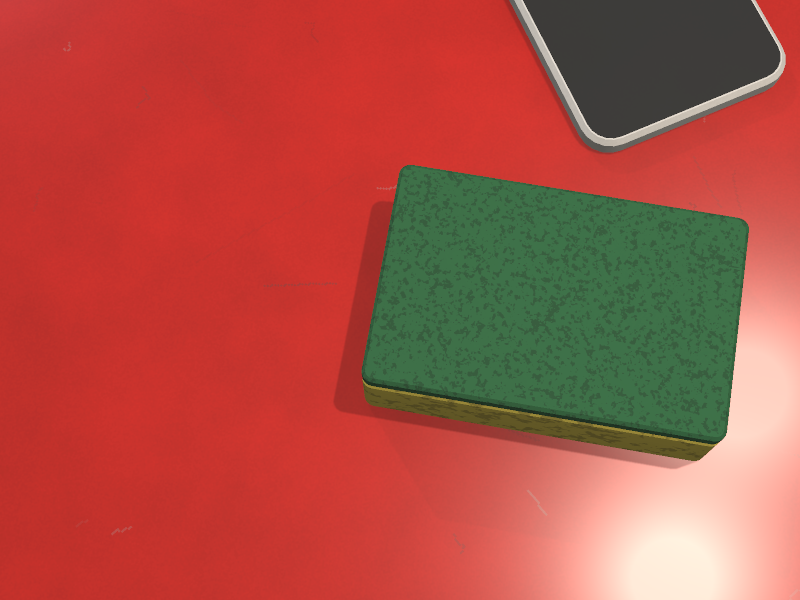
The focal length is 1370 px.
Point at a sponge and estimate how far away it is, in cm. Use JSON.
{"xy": [557, 313], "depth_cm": 38.2}
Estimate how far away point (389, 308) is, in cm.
38.3
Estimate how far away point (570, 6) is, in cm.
43.7
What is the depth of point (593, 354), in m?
0.378
